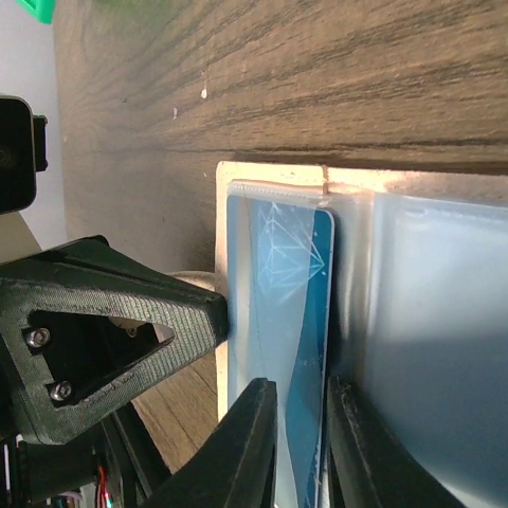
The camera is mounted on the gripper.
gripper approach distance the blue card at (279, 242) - 1.1 inches.
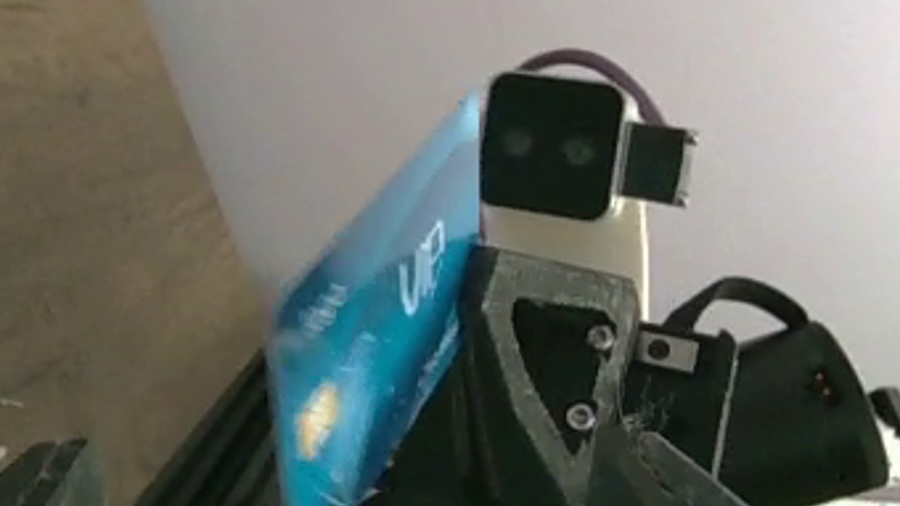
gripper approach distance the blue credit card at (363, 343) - 2.6 inches.
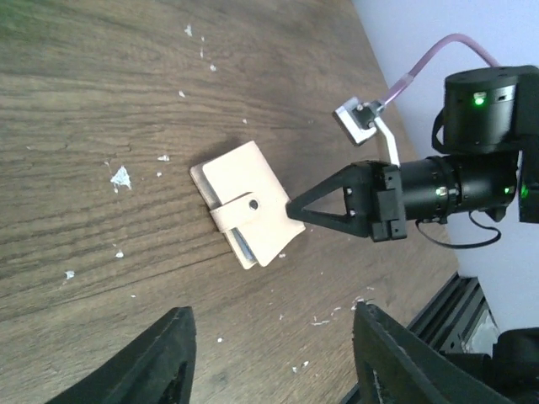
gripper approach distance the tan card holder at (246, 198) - 7.9 inches.
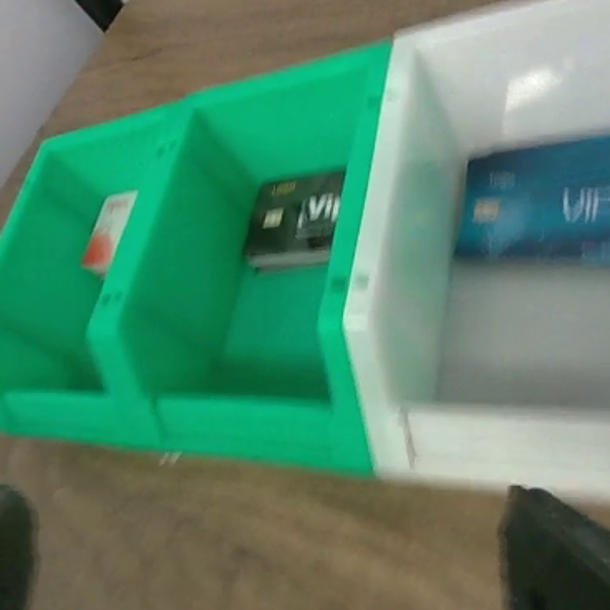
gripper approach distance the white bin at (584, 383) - 5.5 inches.
